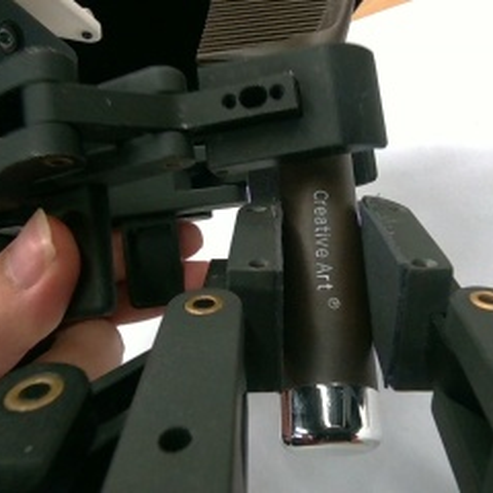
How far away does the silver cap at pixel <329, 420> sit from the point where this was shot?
Around 82 millimetres
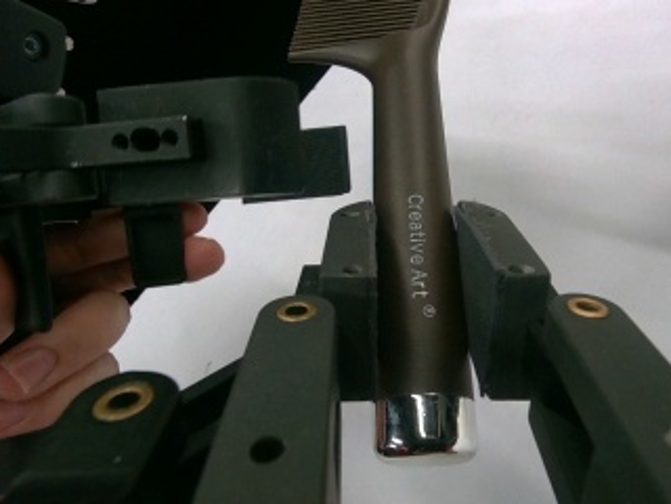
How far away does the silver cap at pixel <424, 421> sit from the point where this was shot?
Around 79 millimetres
